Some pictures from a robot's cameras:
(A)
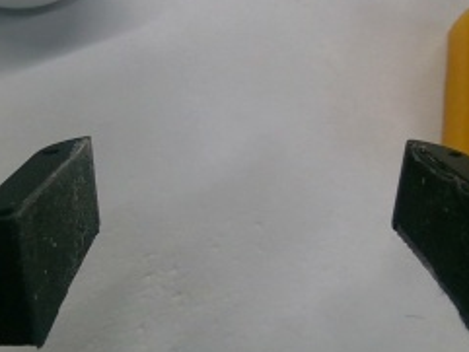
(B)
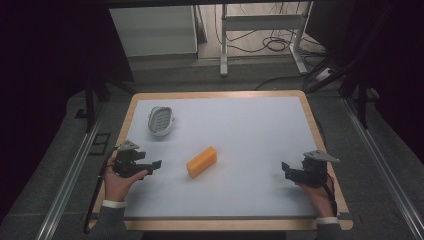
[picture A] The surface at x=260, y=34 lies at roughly 21.3 cm from the camera.
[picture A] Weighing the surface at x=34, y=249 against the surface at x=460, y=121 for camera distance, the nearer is the surface at x=34, y=249.
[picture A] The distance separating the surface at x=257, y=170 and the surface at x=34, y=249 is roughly 11.2 cm.
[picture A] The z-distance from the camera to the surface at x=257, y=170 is 17.7 cm.
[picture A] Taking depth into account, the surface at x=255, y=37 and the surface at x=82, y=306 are 14.7 cm apart.
